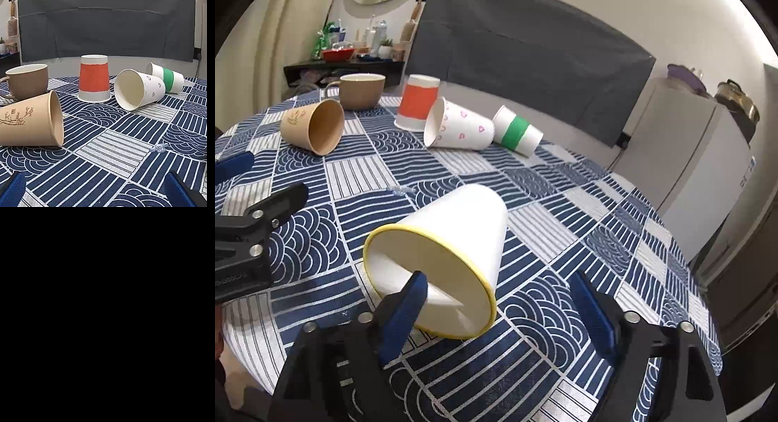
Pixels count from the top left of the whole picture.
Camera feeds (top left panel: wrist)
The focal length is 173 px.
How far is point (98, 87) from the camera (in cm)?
33.4
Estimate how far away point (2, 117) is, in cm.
18.6
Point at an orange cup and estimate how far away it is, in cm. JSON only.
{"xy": [94, 78], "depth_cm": 32.7}
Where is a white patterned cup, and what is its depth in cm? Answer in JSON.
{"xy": [139, 89], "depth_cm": 29.5}
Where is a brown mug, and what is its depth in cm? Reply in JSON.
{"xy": [27, 81], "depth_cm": 32.9}
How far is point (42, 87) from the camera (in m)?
0.36
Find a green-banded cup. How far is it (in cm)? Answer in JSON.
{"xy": [167, 78], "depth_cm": 37.4}
